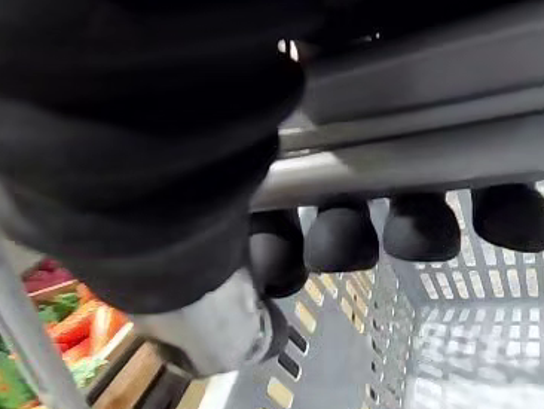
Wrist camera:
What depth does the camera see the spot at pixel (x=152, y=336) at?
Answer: Roughly 3.3 in from the viewpoint.
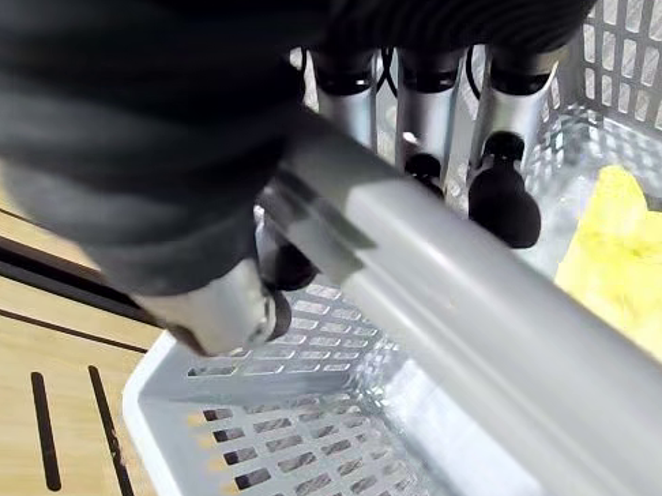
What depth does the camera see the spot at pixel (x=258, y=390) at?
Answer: Roughly 10.2 in from the viewpoint.
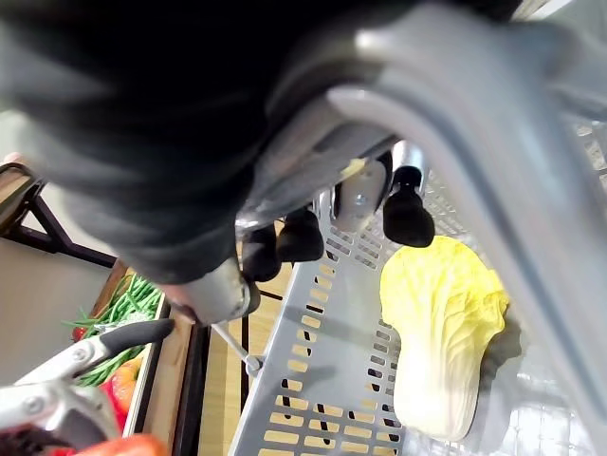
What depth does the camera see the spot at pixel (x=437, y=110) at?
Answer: Roughly 2.1 in from the viewpoint.
